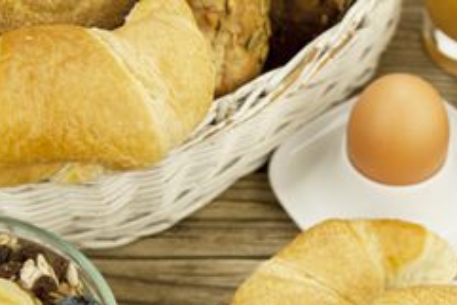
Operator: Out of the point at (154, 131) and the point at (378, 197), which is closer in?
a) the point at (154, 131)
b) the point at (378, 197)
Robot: a) the point at (154, 131)
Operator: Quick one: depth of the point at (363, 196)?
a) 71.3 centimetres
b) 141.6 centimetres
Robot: a) 71.3 centimetres
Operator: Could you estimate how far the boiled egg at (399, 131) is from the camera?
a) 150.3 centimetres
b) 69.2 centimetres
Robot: b) 69.2 centimetres
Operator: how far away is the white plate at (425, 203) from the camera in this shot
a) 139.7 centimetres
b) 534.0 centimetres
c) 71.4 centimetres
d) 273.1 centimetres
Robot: c) 71.4 centimetres
